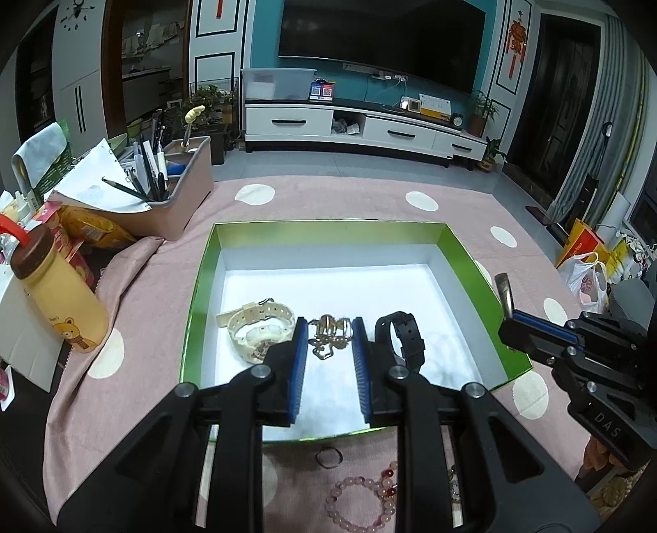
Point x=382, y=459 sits 16.0 centimetres from the camera.
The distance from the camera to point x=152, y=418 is 4.9 centimetres.
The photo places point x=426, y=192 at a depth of 50.7 centimetres.
